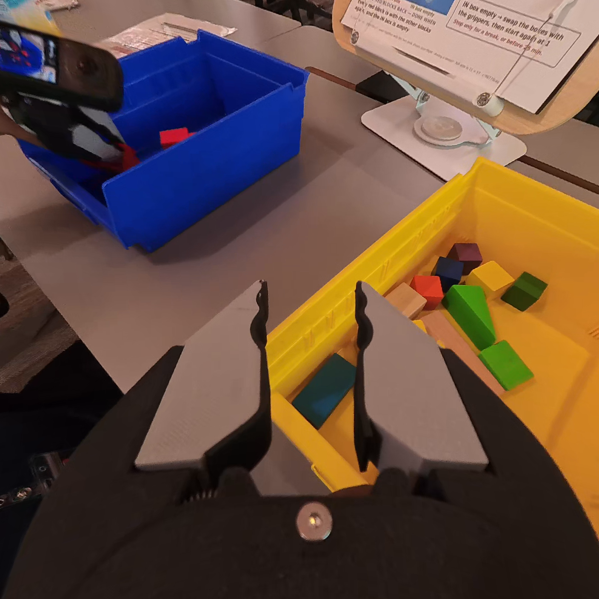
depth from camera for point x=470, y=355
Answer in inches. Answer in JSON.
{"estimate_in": 10.3}
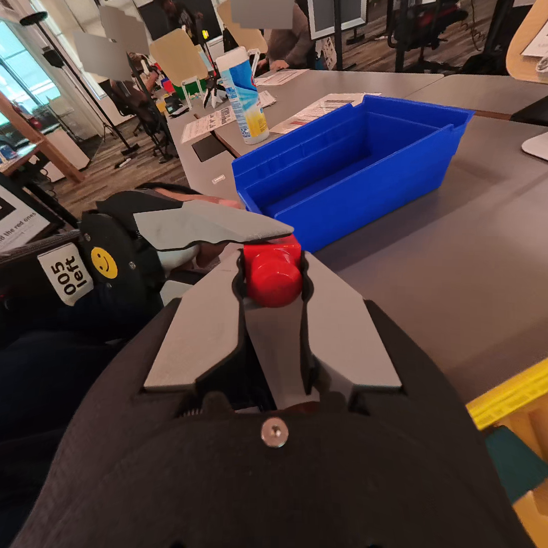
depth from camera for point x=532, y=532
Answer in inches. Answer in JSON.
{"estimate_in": 5.7}
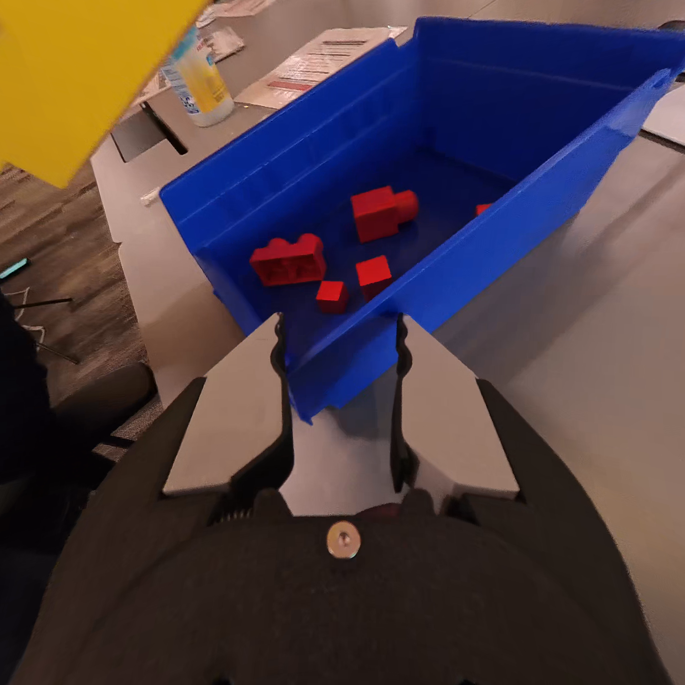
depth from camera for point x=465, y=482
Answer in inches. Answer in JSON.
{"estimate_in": 2.5}
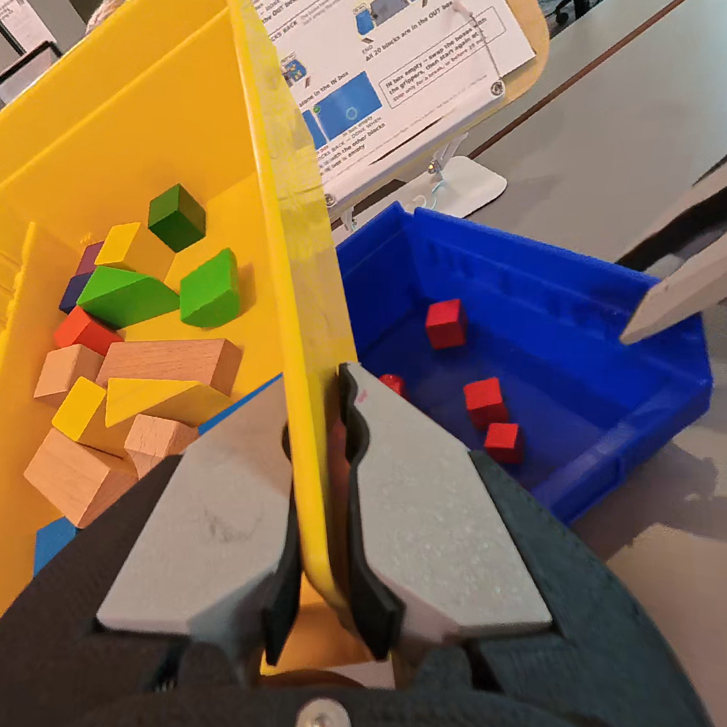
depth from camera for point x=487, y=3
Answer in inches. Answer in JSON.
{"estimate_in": 19.3}
